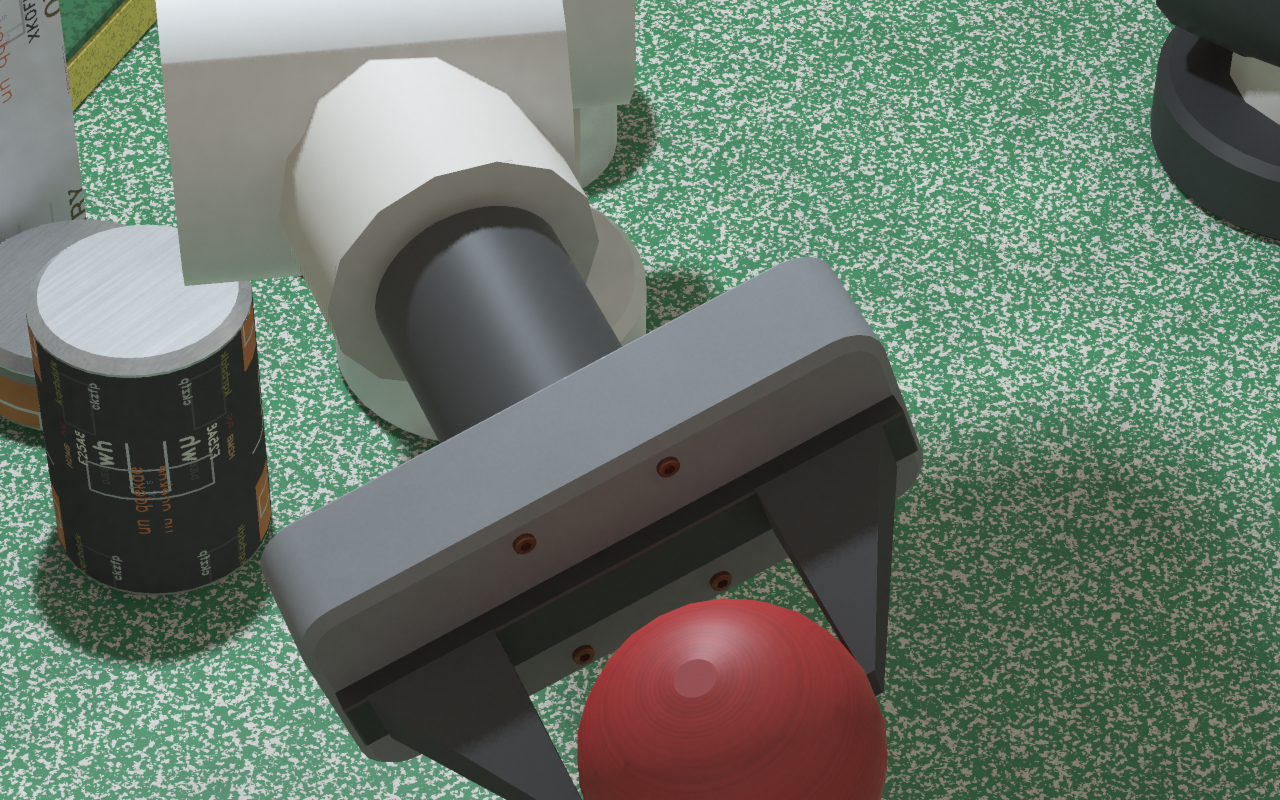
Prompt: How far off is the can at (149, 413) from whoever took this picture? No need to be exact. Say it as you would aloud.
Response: One hundred twenty centimetres

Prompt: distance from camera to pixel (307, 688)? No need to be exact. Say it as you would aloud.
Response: One hundred twenty-three centimetres

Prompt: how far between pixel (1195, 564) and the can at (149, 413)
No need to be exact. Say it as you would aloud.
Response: Thirty-six centimetres

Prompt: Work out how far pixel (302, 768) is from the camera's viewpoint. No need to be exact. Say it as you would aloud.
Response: One hundred twenty centimetres

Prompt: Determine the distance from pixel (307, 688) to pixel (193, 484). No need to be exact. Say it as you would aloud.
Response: Eight centimetres

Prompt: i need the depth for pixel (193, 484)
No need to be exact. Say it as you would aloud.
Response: One hundred twenty-two centimetres

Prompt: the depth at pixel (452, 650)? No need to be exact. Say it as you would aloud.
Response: Seventy-eight centimetres

